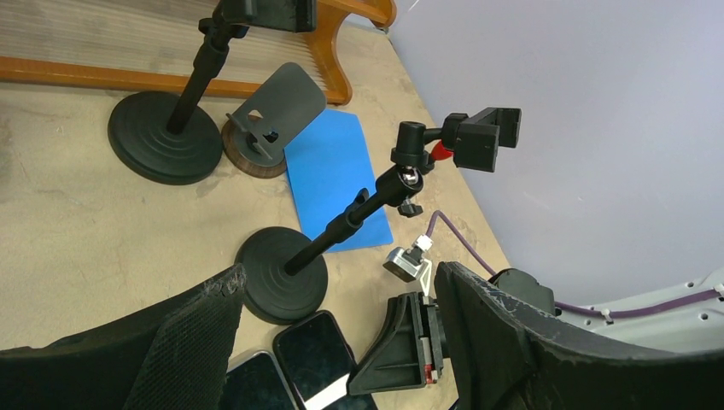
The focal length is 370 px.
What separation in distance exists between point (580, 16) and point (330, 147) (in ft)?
1.73

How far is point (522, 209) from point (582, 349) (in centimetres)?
78.3

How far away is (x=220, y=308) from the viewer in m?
0.12

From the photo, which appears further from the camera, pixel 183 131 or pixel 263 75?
pixel 263 75

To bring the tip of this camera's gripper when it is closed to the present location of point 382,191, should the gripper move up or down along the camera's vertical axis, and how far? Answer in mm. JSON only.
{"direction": "up", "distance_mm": 38}

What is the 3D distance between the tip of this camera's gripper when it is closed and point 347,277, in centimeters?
34.1

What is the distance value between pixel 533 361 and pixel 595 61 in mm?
757

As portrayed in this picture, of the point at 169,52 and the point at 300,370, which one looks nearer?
the point at 300,370

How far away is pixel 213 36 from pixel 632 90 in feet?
2.23

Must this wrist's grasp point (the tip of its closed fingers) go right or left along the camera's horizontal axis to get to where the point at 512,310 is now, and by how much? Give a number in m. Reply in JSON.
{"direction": "right", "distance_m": 0.047}

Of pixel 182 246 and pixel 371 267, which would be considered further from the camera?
pixel 371 267

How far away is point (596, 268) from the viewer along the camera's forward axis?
71.8cm

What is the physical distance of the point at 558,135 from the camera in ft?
2.37

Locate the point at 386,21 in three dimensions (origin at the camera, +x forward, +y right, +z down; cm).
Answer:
(52.4, 2.7, -26.8)

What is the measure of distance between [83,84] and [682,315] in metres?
0.62

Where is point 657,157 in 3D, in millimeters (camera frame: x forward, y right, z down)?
(627, 502, -88)

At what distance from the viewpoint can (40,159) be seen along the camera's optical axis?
0.32m

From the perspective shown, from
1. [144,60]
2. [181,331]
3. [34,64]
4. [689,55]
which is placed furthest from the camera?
[689,55]

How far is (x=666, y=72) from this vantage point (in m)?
0.60

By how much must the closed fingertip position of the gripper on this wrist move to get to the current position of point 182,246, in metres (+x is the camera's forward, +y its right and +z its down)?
(0.215, -0.176, 0.013)

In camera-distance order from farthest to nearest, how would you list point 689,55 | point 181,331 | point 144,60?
point 689,55
point 144,60
point 181,331

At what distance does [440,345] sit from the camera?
15.97 inches

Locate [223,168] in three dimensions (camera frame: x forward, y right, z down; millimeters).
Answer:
(431, -170, -47)

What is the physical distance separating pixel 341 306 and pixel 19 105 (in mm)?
375

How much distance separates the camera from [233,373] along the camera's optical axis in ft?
1.09

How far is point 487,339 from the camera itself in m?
0.11

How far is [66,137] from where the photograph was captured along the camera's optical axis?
1.105 feet
